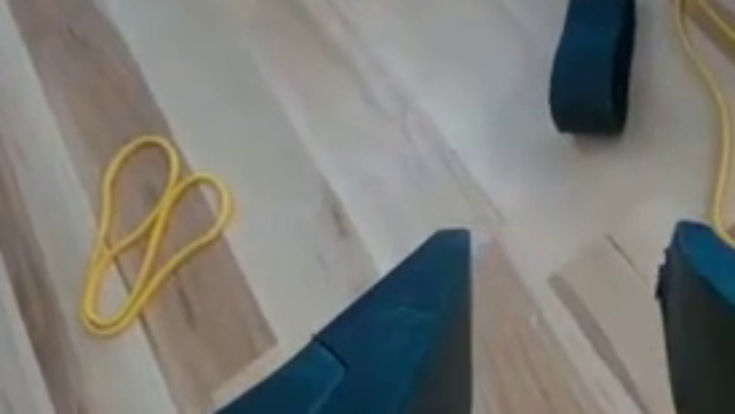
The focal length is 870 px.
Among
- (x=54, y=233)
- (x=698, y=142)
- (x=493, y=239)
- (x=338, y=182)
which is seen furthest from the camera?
(x=54, y=233)

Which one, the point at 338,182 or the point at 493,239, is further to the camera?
the point at 338,182

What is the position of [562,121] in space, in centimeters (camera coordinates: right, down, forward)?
(6.2, -2.7, 26.8)

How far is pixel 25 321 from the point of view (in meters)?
0.362

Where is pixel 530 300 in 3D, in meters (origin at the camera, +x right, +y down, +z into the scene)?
(0.052, 0.029, 0.274)

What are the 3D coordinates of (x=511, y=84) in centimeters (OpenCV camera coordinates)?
(5.1, -4.3, 29.6)

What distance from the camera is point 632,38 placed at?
0.909 feet

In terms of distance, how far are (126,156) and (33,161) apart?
0.049m

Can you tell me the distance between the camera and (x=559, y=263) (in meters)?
0.272

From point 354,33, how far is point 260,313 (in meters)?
0.109

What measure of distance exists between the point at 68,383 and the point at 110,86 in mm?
120

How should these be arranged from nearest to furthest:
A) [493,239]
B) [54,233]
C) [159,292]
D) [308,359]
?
[308,359], [493,239], [159,292], [54,233]

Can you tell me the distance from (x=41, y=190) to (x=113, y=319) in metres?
0.072

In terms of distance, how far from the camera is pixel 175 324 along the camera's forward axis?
33.1 centimetres

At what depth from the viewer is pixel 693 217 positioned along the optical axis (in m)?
0.257

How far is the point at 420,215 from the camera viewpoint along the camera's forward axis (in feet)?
0.980

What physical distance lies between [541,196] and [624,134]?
0.034m

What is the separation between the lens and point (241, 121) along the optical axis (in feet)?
1.127

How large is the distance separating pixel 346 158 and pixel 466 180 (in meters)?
0.048

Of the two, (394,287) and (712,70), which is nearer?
(394,287)

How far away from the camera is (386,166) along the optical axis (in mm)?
310

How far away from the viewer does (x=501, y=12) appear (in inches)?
12.02

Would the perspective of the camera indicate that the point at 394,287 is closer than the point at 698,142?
Yes
